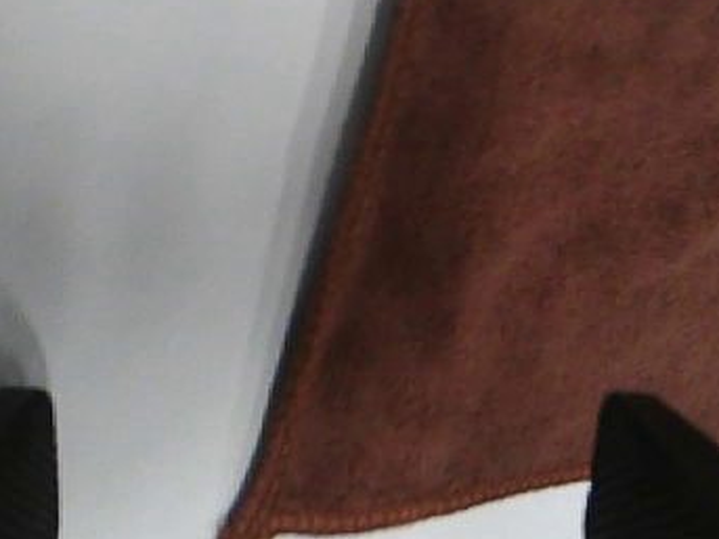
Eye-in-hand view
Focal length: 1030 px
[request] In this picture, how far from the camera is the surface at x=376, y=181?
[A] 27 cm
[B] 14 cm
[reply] [B]
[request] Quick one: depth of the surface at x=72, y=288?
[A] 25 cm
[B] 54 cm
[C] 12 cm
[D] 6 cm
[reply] [C]
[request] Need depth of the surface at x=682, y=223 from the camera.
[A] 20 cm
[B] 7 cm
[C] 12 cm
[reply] [A]
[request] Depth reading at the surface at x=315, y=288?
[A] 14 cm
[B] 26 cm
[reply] [A]
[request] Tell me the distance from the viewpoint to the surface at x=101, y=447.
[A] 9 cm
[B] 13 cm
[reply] [B]
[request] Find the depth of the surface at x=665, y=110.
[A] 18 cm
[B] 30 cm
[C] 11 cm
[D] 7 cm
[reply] [A]
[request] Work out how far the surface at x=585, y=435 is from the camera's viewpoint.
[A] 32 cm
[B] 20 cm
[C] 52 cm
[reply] [B]
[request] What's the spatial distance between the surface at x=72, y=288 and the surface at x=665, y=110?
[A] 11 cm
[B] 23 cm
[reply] [A]
